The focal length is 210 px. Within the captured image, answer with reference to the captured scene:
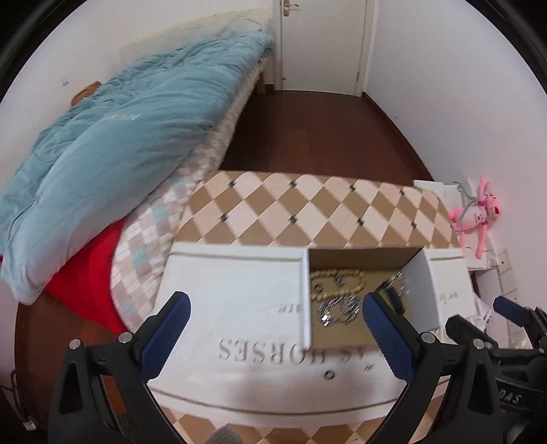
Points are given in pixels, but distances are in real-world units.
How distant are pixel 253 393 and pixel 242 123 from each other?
1595mm

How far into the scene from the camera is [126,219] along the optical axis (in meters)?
0.314

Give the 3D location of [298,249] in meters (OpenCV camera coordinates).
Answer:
(0.038, 0.027, 0.328)

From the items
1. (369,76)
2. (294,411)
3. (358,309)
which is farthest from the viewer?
(369,76)

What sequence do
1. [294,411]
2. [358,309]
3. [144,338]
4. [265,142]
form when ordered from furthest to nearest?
[265,142]
[358,309]
[294,411]
[144,338]

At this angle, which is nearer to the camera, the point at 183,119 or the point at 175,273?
the point at 175,273

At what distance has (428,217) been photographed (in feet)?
1.184

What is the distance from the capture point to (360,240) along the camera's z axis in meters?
0.334

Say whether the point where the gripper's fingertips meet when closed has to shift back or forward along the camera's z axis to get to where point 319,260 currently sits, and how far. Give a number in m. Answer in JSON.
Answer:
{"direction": "forward", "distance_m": 0.142}

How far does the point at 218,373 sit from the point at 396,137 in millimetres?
1769

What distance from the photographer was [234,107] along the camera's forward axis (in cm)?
66.5

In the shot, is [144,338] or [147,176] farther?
[147,176]

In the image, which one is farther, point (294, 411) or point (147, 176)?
point (147, 176)

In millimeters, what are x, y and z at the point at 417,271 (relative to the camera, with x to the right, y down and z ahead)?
(210, 58, 254)

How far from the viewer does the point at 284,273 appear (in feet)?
1.005

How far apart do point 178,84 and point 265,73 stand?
176.2 centimetres

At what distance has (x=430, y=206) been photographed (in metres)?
0.378

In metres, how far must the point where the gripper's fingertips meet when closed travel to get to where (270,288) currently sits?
0.170

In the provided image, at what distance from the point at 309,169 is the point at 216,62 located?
73.9 cm

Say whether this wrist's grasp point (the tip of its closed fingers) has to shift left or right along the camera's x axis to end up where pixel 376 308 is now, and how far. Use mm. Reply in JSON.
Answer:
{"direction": "right", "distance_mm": 51}

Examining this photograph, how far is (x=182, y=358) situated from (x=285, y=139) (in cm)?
132.1

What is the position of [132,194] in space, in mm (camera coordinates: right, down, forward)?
(-248, -66, 302)

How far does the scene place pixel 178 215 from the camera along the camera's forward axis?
0.373 metres

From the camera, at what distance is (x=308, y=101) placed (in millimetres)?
1654

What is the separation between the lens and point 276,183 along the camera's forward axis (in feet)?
1.337

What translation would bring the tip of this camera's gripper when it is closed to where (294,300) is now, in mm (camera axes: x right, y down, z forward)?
(27, 62, 153)

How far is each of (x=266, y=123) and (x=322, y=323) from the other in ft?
4.850
